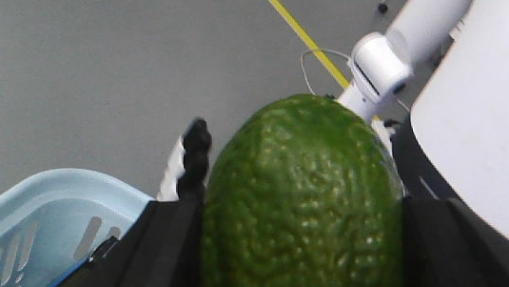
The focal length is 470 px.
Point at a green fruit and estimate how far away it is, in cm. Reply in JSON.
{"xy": [301, 241], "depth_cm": 9.9}
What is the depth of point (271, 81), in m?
2.06
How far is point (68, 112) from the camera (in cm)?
148.8
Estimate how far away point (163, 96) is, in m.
1.71
